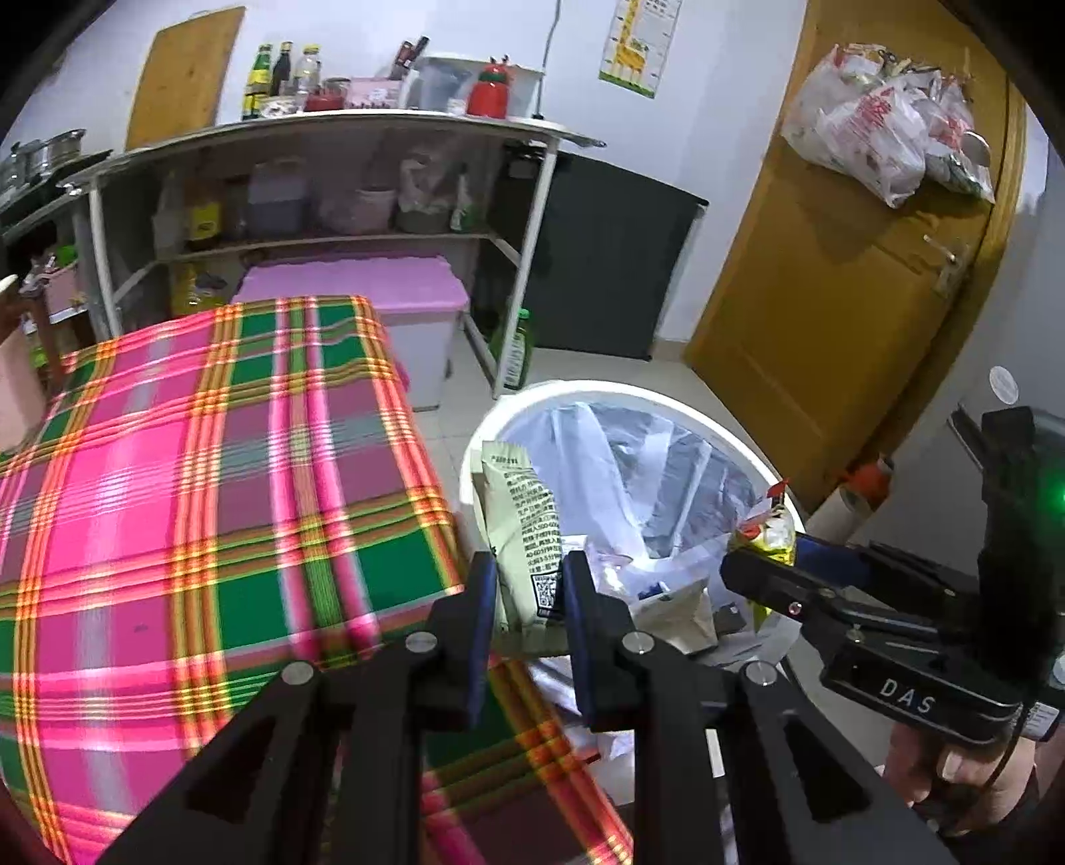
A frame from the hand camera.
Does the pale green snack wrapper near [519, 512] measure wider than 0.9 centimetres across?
Yes.
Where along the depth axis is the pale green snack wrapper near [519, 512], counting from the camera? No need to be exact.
About 13 centimetres.
